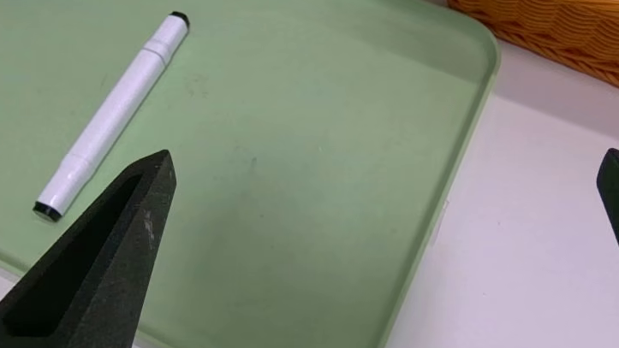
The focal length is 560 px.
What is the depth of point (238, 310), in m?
0.282
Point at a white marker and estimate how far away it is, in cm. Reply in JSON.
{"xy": [82, 159], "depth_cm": 30.3}
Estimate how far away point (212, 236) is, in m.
0.300
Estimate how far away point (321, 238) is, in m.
0.302
